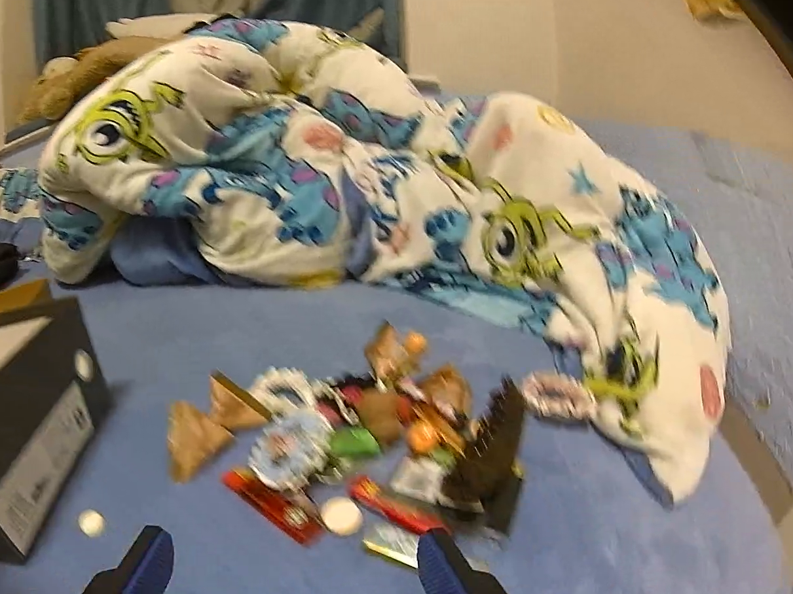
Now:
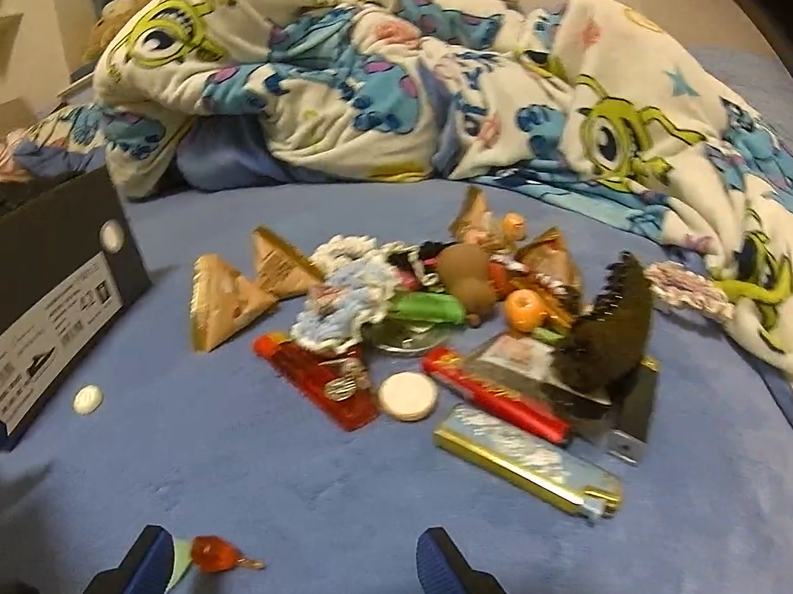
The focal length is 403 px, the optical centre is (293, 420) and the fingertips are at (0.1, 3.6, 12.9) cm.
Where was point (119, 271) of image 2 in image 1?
[90, 396]
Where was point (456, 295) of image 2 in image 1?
[372, 431]
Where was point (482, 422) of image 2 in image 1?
[393, 533]
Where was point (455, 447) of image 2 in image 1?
[377, 552]
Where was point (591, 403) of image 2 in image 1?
[468, 513]
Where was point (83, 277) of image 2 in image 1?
[64, 405]
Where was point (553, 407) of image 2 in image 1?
[442, 519]
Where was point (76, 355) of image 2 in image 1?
[66, 477]
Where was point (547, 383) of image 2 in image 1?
[437, 500]
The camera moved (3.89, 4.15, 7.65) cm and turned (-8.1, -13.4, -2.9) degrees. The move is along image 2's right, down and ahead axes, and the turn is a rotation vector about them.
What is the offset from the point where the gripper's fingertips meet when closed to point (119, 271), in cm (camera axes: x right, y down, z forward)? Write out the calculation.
In image 1: (90, 396)
Lens distortion: large, but it mostly cancels out here
With the camera's turn undone = (90, 396) rotated by (8.1, 13.4, 2.9) degrees = (198, 335)
Shift in x = 198 − 119 = 79 px
Pixels from centre = 198 − 293 = -95 px
Depth = (focal length × move right − pixels from centre × move ahead) / shift = (403 × 3.89 − (-95) × 7.65) / 79 = (1567.67 − (-726.75)) / 79 = 2294.42 / 79 = 29.0 cm
Right of the camera ≈ -14.2 cm
Down from the camera ≈ -12.2 cm
From the fingertips = (right, down, depth) − fingertips = (-14.2, -12.2, 29.0) − (0.1, 3.6, 12.9) = (-14.3, -15.8, 16.1) cm
Between the fingers? no
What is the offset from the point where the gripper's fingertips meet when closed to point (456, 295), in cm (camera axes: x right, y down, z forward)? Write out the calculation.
In image 1: (372, 431)
Lens distortion: too large to triangulate
Depth by eye ≈ 20.6 cm
Right of the camera ≈ 9.2 cm
Down from the camera ≈ -7.1 cm
From the fingertips = (right, down, depth) − fingertips = (9.2, -7.1, 20.6) − (0.1, 3.6, 12.9) = (9.1, -10.7, 7.7) cm
Between the fingers? no
